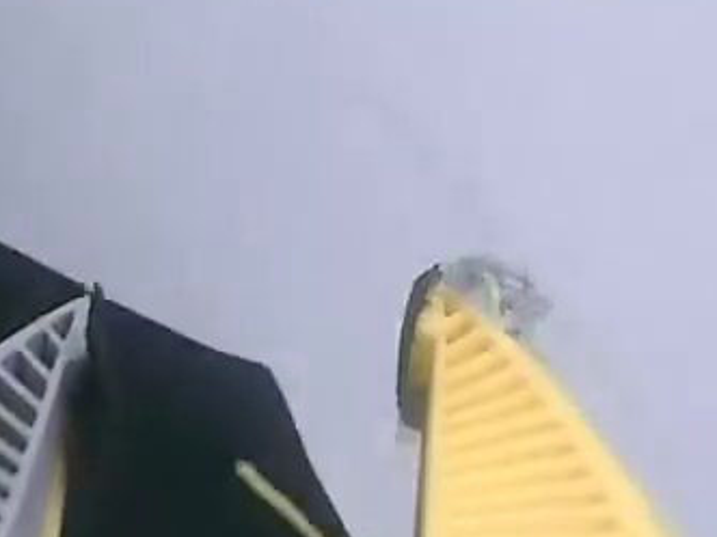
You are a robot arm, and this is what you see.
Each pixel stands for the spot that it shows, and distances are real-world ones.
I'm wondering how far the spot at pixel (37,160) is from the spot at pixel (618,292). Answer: 68.1 cm
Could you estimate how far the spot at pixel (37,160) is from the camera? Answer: 113.9 cm
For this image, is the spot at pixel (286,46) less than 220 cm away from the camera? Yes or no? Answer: yes
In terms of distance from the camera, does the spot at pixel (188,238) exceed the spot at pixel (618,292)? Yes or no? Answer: yes
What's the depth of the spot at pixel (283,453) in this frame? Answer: 76.7 cm
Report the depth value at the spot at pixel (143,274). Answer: 103.1 cm
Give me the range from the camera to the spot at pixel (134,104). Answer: 109.9 cm
